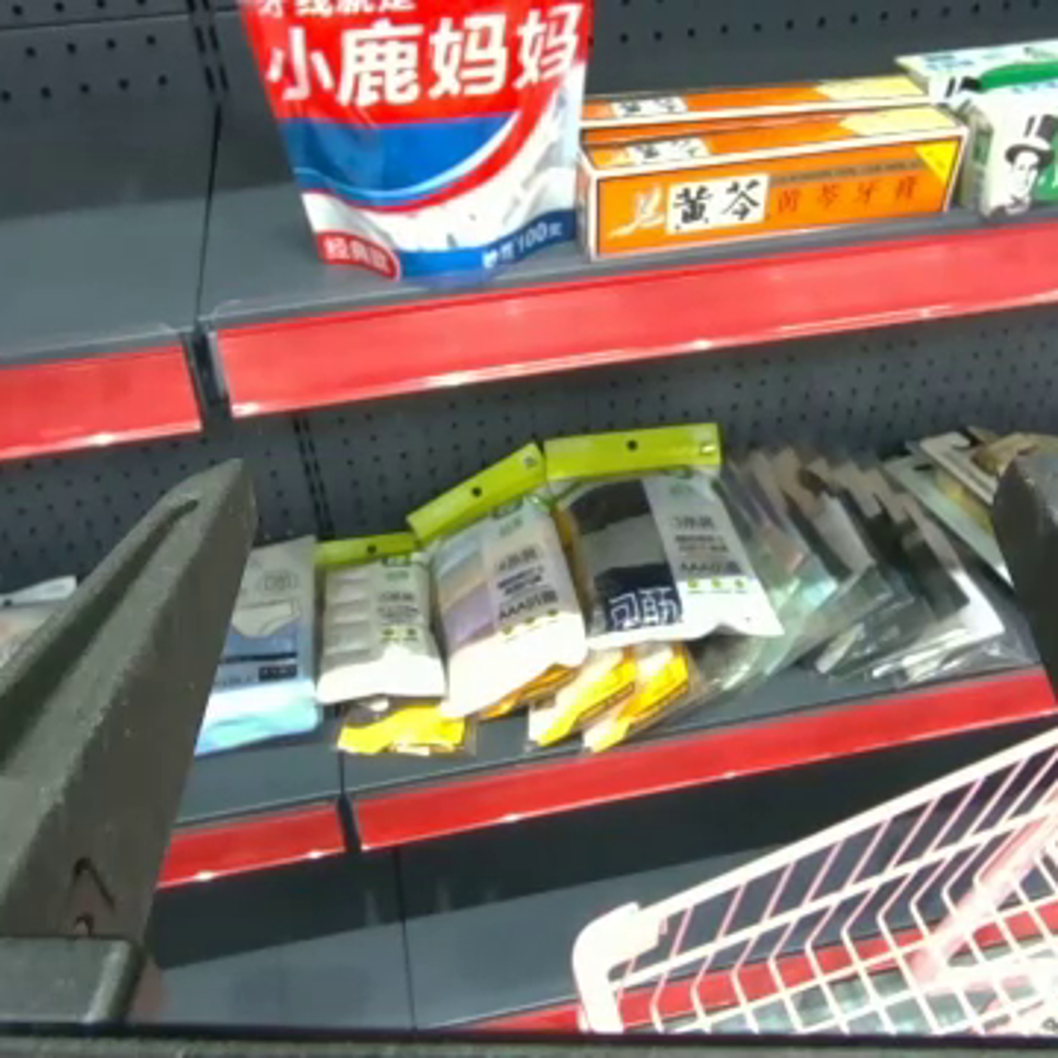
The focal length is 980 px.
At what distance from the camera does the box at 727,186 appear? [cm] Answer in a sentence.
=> Along the camera's viewing axis, the box at 727,186 is 44.8 centimetres out.
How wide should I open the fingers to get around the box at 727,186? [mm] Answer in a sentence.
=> The width across the box at 727,186 works out to 46 millimetres.
